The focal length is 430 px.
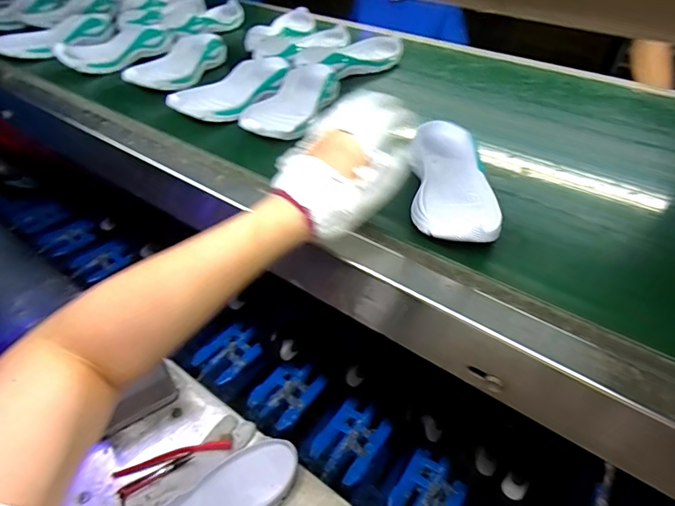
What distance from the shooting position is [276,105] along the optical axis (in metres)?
0.616

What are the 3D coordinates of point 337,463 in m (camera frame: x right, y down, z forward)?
(-0.001, 0.333, 0.674)

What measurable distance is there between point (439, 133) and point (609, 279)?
24.9 centimetres

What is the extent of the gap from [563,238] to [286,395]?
52.9 centimetres

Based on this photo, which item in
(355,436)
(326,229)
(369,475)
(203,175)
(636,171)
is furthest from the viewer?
(369,475)

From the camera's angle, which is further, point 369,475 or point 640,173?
point 369,475

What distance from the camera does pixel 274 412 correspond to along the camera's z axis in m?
0.743

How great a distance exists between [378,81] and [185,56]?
344mm

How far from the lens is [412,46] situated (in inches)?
35.00

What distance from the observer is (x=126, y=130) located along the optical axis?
23.95 inches

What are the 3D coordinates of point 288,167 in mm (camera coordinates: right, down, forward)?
(-46, -79, 396)

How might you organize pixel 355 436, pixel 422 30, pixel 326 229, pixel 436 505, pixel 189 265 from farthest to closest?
pixel 422 30 > pixel 355 436 > pixel 436 505 > pixel 326 229 > pixel 189 265

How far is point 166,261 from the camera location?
32.6cm

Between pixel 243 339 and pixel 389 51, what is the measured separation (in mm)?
628

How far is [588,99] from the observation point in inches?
28.29

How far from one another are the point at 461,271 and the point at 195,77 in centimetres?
59.2

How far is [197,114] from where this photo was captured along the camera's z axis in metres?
0.587

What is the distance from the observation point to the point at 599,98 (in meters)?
0.722

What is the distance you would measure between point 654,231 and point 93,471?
0.795m

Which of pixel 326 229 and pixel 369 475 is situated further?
pixel 369 475

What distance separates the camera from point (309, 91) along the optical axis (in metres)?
0.670

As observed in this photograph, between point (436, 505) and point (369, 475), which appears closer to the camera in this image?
point (436, 505)

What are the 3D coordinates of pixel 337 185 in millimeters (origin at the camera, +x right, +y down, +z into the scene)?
(0, -56, 355)
